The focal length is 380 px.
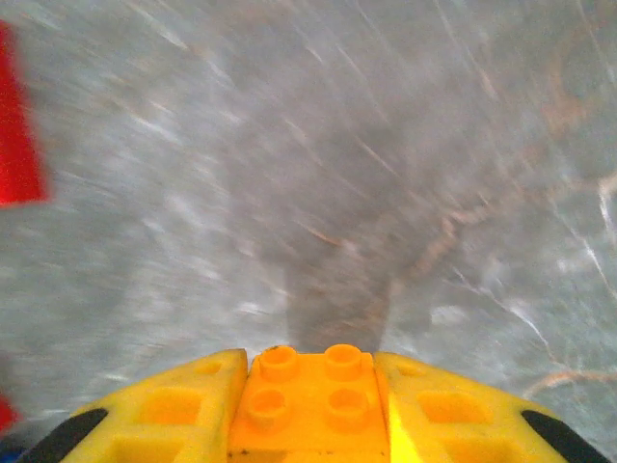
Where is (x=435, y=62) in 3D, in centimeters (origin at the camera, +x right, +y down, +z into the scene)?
(3.8, -5.1, 11.6)

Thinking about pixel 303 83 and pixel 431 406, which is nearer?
pixel 431 406

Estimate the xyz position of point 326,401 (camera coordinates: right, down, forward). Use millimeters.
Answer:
(3, 35, 76)

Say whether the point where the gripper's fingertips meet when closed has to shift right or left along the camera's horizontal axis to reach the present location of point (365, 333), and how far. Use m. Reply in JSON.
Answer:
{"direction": "right", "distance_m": 0.018}

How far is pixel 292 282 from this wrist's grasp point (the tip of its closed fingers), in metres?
0.044

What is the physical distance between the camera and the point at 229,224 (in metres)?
0.133

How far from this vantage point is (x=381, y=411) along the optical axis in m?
0.076

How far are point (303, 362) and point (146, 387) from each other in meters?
0.034

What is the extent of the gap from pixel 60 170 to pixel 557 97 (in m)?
0.170

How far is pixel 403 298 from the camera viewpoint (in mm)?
129

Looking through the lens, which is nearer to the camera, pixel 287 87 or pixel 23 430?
pixel 287 87

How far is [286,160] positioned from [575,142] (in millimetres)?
90

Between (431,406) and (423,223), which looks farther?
(423,223)

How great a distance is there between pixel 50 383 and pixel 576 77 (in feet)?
0.721

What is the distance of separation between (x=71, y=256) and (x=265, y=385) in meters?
0.104

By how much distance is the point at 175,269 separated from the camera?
13.8cm

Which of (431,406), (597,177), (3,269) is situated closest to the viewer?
(431,406)

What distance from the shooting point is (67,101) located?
0.435 feet

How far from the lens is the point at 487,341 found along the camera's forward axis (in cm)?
12.8

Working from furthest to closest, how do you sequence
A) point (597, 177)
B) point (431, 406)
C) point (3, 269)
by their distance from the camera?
point (3, 269) > point (597, 177) > point (431, 406)

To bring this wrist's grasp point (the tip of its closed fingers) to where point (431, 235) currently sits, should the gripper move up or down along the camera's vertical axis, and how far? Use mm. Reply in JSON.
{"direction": "up", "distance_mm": 33}

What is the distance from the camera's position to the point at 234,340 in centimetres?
14.0

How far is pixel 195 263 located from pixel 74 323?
0.189 ft

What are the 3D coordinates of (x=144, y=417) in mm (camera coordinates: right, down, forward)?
(-31, 35, 69)

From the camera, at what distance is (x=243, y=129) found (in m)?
0.127

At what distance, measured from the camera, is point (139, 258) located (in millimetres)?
139

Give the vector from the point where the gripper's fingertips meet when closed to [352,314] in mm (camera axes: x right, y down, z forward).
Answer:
(14, -5, 39)
